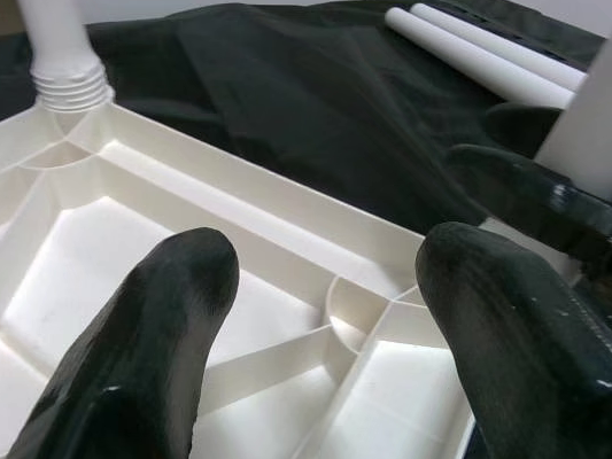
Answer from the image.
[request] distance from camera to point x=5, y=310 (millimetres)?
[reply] About 225mm.
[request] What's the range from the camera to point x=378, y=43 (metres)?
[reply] About 0.536m.
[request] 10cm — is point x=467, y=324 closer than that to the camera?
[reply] Yes.
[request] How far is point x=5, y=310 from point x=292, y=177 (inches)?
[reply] About 7.9in.
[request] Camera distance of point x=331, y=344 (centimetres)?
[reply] About 22.3cm.
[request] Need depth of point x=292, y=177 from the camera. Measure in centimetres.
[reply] About 34.3cm.
